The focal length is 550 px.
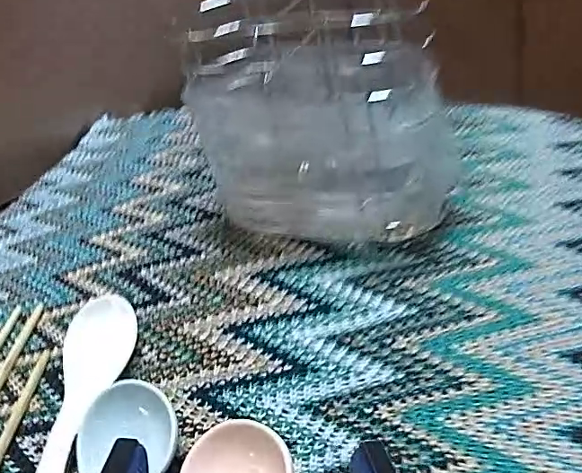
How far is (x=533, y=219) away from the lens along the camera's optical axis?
0.309 meters

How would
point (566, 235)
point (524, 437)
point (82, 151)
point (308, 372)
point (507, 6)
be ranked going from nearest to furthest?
point (524, 437) < point (308, 372) < point (566, 235) < point (82, 151) < point (507, 6)

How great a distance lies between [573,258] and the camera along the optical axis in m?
0.276

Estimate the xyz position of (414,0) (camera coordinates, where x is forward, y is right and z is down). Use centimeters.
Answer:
(65.9, 16.1, -30.8)

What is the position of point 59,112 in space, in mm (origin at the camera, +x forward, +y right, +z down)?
(542, -241, -137)

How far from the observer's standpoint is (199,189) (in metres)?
0.402

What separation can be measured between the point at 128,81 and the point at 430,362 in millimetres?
457

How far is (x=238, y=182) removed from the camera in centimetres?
31.8

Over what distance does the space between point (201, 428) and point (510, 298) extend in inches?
6.41

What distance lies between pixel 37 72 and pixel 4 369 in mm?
353

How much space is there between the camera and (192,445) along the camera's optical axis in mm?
204

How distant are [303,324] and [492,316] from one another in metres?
0.094

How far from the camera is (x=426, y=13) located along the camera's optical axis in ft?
2.222

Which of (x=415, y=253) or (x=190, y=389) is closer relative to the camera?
(x=190, y=389)

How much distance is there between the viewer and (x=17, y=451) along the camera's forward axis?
233mm

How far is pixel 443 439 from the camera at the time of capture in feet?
0.676

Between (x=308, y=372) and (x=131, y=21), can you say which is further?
(x=131, y=21)

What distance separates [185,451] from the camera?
22.1cm

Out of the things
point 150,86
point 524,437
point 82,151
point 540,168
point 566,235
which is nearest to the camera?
point 524,437

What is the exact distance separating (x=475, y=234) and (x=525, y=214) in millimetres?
39

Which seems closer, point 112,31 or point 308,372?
point 308,372

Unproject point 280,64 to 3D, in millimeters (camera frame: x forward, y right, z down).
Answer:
(259, -4, -83)

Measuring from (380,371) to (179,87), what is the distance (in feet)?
1.463
